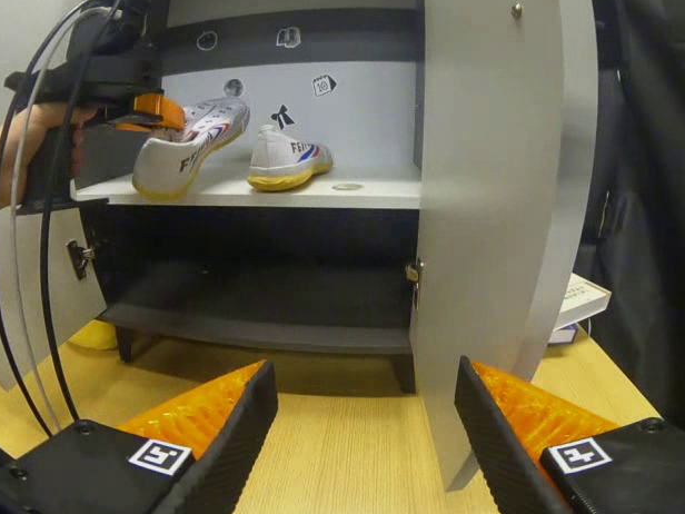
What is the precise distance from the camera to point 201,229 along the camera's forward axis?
0.643 metres

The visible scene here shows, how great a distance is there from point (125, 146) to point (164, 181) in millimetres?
281

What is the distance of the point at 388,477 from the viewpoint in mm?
328

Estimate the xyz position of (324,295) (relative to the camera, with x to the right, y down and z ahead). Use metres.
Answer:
(-0.028, 0.066, 0.533)

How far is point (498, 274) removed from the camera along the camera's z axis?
0.157 metres

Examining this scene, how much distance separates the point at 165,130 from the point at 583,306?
0.721m

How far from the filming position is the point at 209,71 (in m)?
0.531

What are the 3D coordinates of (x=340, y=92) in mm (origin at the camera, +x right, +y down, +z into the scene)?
(-7, -314, 545)

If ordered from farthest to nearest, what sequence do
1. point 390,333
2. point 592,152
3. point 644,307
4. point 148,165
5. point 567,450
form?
point 644,307
point 390,333
point 148,165
point 592,152
point 567,450

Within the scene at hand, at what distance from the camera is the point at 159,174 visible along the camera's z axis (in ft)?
1.006

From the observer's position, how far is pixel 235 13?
1.575 feet

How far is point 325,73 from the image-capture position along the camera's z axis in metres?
0.531

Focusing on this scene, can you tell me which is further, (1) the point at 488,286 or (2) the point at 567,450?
(1) the point at 488,286

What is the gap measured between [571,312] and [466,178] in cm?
50.5

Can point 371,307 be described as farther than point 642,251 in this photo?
No

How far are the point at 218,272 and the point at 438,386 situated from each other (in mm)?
452

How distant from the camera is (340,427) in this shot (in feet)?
1.342

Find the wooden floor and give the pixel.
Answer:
(343, 490)
